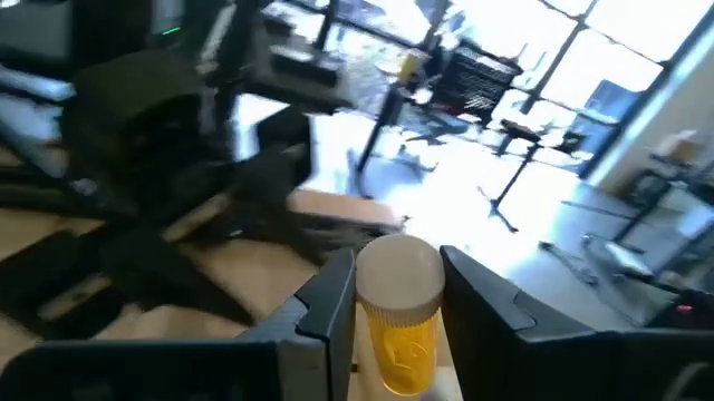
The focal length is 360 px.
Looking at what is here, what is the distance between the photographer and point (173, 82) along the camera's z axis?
0.179m

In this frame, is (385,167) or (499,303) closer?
(499,303)

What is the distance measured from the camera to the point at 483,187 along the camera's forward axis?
3449 mm

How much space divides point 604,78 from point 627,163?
3.575ft

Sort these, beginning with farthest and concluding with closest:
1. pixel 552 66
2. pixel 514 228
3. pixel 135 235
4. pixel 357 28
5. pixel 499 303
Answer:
pixel 552 66, pixel 357 28, pixel 514 228, pixel 135 235, pixel 499 303

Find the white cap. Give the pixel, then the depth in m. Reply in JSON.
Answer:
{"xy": [398, 273], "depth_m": 0.100}

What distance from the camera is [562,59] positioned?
12.287 feet

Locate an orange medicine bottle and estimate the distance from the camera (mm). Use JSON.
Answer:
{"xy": [398, 318], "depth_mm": 93}

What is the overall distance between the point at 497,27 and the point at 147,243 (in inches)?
155.31

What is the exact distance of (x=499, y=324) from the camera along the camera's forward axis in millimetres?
65

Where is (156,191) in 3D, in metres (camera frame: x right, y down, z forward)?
(-0.118, -0.005, 0.205)

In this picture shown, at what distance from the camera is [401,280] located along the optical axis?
0.321 ft

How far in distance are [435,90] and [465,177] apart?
1.540 m

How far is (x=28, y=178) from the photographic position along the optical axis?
1.622 feet

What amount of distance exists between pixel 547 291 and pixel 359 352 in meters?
2.319

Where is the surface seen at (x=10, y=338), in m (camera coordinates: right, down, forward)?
(-0.345, 0.134, 0.350)

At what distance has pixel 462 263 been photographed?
93 mm

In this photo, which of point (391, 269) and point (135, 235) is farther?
point (135, 235)

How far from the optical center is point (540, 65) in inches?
147.55
